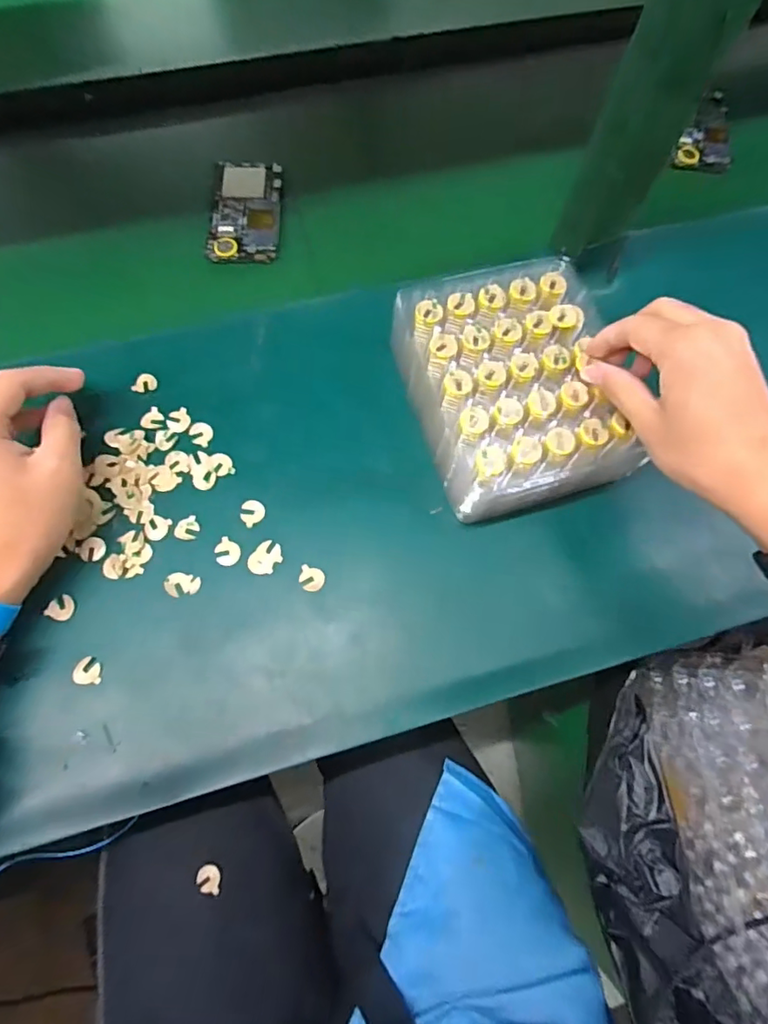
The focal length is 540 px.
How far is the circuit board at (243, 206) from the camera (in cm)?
51.4
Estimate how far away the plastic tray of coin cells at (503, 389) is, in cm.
40.4
